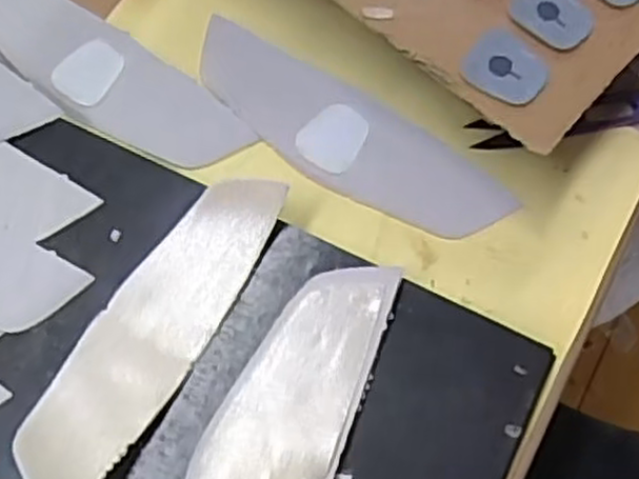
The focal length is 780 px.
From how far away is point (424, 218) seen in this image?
41.9cm

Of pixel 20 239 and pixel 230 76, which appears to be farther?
pixel 230 76

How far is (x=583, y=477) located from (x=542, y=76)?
29.9 centimetres

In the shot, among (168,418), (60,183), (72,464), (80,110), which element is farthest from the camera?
(80,110)

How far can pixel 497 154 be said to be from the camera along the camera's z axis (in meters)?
0.430

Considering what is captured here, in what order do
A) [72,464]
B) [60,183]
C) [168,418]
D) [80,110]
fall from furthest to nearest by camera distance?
[80,110]
[60,183]
[168,418]
[72,464]

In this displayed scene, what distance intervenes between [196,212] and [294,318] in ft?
0.232

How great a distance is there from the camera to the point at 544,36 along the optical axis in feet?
1.265

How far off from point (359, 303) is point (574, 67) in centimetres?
15.5

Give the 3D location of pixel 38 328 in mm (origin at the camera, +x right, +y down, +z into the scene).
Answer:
(-135, 43, 372)

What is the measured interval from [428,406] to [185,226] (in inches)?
5.66

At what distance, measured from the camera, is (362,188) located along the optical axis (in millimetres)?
423

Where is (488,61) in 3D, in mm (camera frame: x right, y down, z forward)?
(82, -86, 380)

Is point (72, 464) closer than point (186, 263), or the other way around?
point (72, 464)

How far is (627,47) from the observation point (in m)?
0.388

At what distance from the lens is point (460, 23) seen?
388 mm

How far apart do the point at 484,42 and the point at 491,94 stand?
28mm

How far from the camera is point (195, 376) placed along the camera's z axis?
1.205 ft

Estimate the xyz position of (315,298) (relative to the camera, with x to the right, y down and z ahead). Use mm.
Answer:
(-2, 28, 367)

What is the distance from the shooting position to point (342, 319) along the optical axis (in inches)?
14.34

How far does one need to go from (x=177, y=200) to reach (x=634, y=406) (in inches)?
39.21

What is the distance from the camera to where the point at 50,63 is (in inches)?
17.52

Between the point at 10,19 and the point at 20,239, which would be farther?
the point at 10,19
